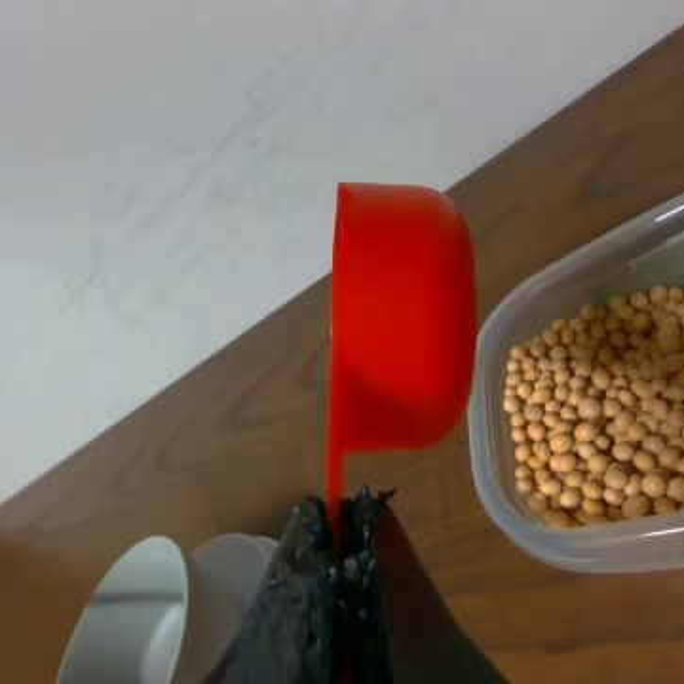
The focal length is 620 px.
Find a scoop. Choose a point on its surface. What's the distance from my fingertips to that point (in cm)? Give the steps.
Where the fingertips would meet: at (325, 565), depth ~ 9.5 cm
Scoop: at (401, 358), depth ~ 9.3 cm
Ahead = object depth - fingertip depth = 9.3 - 9.5 = -0.2 cm
Right of the fingertips ~ 1.2 cm
Down from the fingertips ~ -3.2 cm
Total distance = sqrt(ahead**2 + right**2 + down**2) = sqrt((-0.2)**2 + 1.2**2 + (-3.2)**2) = 3.4 cm
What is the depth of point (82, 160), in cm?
47.4
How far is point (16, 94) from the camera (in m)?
0.439
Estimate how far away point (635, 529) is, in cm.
17.1
